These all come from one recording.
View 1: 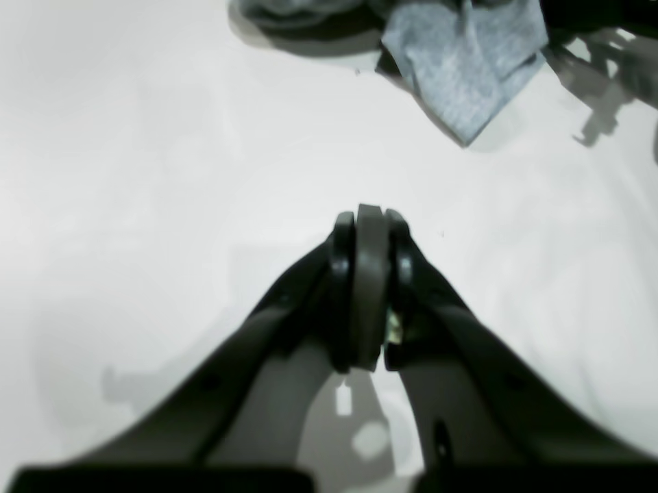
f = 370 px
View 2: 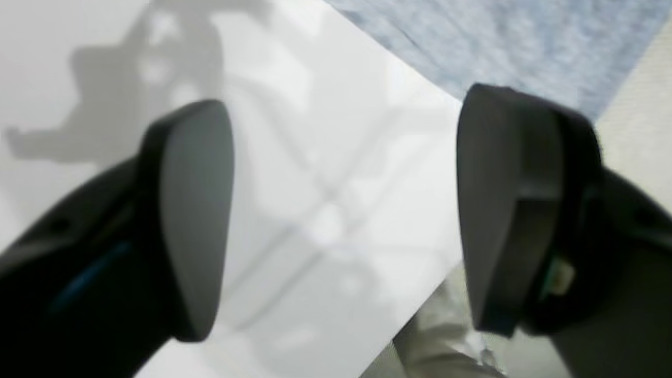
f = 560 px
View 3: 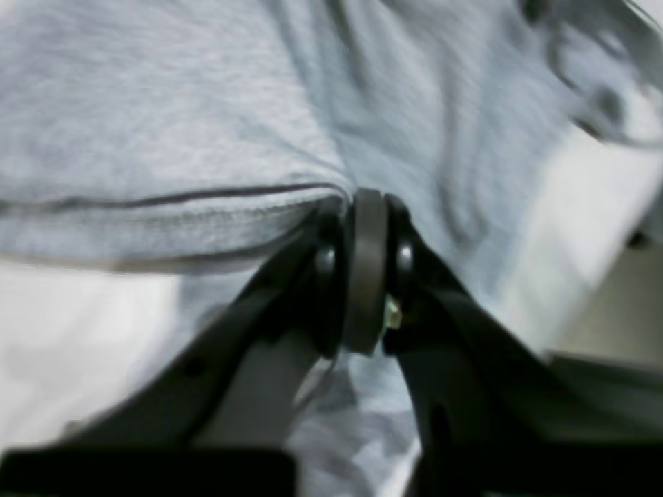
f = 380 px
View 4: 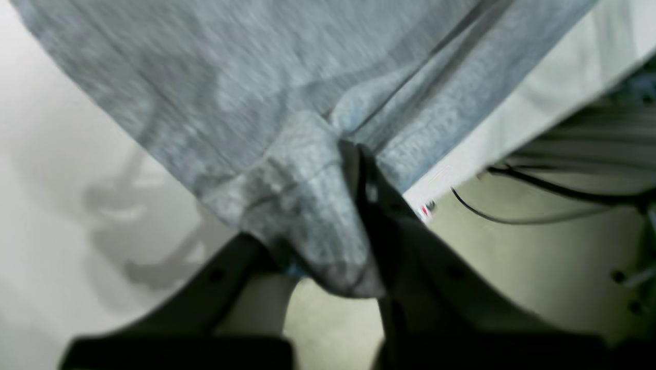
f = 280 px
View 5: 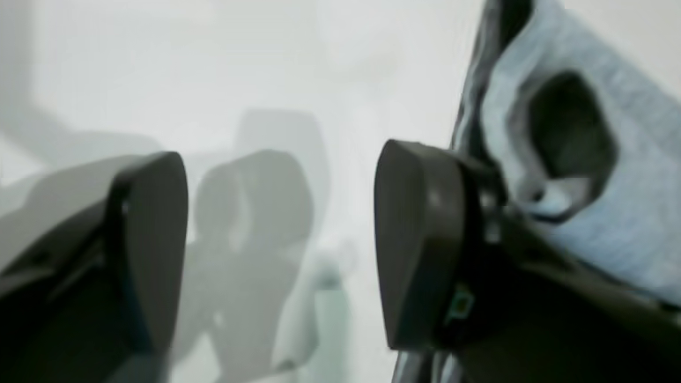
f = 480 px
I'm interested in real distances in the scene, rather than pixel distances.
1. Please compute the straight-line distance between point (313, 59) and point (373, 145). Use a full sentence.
Point (313, 59) and point (373, 145) sit about 1.5 inches from each other.
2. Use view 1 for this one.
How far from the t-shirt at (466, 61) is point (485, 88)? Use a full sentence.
The t-shirt at (466, 61) lies at a distance from point (485, 88) of about 0.9 inches.
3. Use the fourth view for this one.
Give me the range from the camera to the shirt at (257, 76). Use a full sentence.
Along the camera's viewing axis, the shirt at (257, 76) is 8.8 inches out.
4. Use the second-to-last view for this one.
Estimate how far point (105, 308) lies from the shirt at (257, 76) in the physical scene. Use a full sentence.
As the crow flies, the shirt at (257, 76) to point (105, 308) is 9.0 inches.
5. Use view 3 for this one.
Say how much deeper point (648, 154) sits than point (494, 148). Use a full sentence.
From the viewpoint, point (648, 154) is farther than point (494, 148) by approximately 2.1 inches.
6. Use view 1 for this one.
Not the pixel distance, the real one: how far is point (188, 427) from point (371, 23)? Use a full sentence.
The segment joining point (188, 427) and point (371, 23) has a length of 10.7 inches.
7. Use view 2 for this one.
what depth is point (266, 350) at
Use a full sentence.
The depth of point (266, 350) is 14.2 inches.
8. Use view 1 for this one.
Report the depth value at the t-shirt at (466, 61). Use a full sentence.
The distance between the lens and the t-shirt at (466, 61) is 9.7 inches.
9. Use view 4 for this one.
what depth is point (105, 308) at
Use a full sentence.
The distance from the camera to point (105, 308) comes out to 9.2 inches.
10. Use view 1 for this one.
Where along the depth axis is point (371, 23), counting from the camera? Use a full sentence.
The scene depth at point (371, 23) is 10.0 inches.
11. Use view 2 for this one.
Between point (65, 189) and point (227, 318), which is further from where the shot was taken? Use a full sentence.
Of point (227, 318) and point (65, 189), the more remote from the camera is point (227, 318).
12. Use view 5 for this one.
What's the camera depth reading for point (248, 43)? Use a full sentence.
From the lens, point (248, 43) is about 6.5 inches away.
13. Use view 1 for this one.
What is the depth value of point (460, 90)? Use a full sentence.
Point (460, 90) appears at a camera distance of 9.6 inches.
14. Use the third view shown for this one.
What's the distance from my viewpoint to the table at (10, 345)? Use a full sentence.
From where the picture was taken, the table at (10, 345) is about 6.5 inches away.
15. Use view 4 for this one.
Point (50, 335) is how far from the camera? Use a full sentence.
Point (50, 335) lies at roughly 9.1 inches from the camera.
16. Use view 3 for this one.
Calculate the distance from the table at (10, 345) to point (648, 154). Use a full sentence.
The vector from the table at (10, 345) to point (648, 154) has a length of 17.9 inches.
